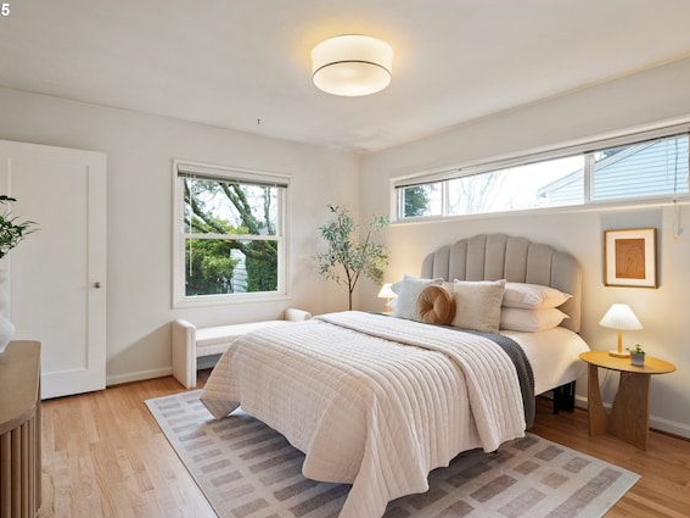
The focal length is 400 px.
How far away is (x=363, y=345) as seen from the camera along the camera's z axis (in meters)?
2.44

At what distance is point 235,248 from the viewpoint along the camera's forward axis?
4408 millimetres

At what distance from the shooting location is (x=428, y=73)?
2.88 metres

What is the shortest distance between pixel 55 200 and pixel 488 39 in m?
3.43

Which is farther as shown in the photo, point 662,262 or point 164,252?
point 164,252

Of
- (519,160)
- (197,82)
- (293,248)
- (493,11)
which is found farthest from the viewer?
(293,248)

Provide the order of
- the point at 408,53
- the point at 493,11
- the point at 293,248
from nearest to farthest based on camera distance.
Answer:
the point at 493,11
the point at 408,53
the point at 293,248

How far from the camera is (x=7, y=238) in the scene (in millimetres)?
1688

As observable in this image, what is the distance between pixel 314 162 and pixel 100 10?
2886 mm

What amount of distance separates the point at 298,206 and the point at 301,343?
8.31 feet

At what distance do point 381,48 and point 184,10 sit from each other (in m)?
1.11

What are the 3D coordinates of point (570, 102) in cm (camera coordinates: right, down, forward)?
(181, -126, 322)

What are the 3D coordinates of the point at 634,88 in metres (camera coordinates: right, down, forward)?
(2.09, -1.23, 2.88)

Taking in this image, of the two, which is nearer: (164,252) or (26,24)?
(26,24)

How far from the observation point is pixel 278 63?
2721 millimetres

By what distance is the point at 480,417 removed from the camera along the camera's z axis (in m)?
2.09

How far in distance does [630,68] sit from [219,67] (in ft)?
9.49

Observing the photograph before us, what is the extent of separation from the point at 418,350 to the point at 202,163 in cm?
296

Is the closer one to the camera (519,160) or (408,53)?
(408,53)

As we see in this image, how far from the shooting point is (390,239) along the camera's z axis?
15.9 feet

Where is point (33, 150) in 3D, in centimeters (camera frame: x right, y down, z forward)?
(-245, -85, 312)

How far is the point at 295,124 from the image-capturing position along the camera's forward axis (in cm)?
403

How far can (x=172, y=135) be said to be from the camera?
387 cm
